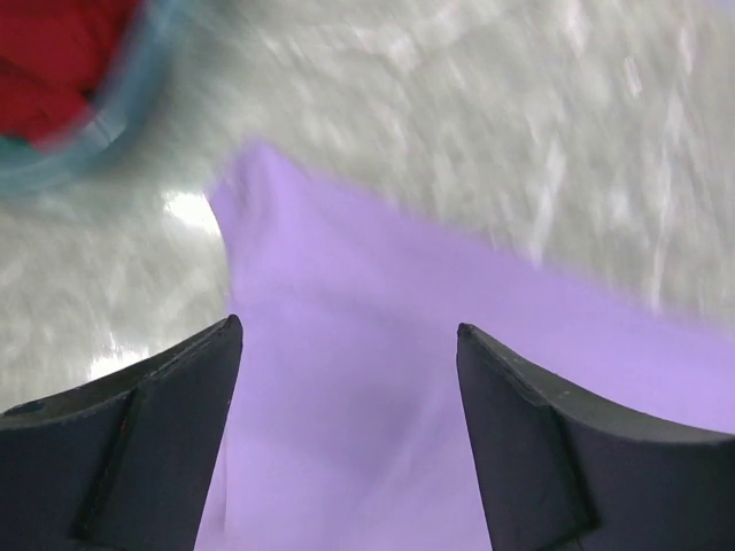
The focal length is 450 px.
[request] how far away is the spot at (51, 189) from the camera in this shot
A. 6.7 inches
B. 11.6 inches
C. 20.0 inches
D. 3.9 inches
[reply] B
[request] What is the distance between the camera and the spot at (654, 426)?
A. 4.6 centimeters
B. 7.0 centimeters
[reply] B
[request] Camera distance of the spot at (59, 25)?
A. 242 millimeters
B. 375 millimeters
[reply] A
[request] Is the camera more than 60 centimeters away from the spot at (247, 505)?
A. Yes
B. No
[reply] B
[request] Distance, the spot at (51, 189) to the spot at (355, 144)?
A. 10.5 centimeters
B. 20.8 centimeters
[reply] B
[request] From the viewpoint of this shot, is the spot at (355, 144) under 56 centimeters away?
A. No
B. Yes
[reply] B
